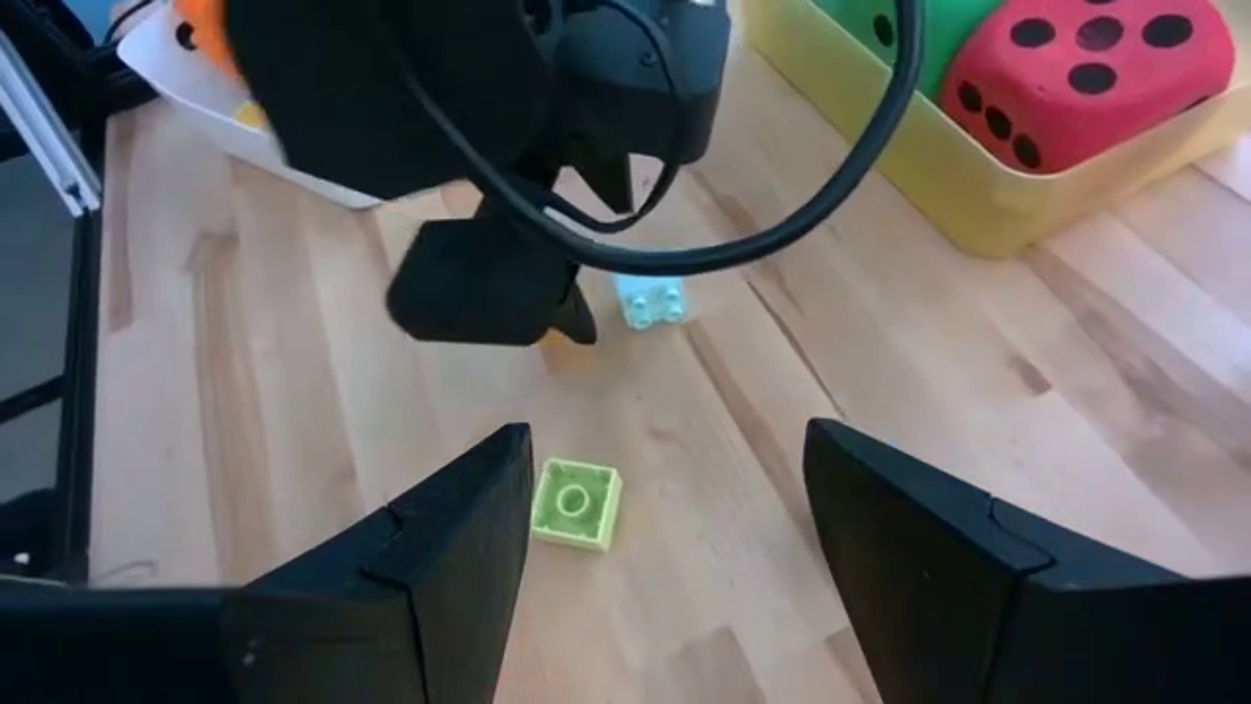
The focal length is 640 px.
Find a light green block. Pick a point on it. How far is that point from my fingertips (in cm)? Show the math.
Where the fingertips would meet: at (683, 456), depth ≈ 10.9 cm
Light green block: at (577, 497), depth ≈ 27.3 cm
Forward = object depth − fingertip depth = 27.3 − 10.9 = 16.4 cm
Right of the fingertips ≈ -2.9 cm
Down from the fingertips ≈ 4.5 cm
Straight-line distance = √(forward² + right² + down²) = √(16.4² + (-2.9)² + 4.5²) = 17.3 cm
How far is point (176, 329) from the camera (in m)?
0.386
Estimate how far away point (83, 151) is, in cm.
48.4
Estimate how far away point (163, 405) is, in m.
0.358
